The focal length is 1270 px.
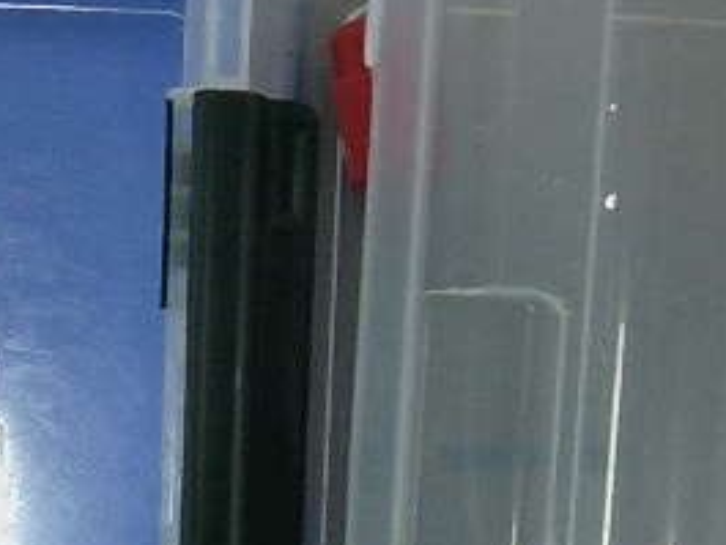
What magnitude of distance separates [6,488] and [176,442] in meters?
0.187

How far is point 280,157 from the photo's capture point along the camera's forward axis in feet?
1.059

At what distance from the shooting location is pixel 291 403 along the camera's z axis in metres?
0.323

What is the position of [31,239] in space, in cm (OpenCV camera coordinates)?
(-12.7, -1.3, 48.3)

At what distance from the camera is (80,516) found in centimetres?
48.1

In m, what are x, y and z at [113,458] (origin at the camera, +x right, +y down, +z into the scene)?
(-0.097, 0.072, 0.483)

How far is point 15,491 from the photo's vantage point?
0.480 m

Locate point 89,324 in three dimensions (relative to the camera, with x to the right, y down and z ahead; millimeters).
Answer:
(-105, 20, 484)

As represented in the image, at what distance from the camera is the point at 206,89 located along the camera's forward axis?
1.035 ft

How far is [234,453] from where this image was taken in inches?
12.45

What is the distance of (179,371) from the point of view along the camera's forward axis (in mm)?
322

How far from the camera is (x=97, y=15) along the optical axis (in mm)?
485

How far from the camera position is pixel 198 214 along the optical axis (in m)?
0.318
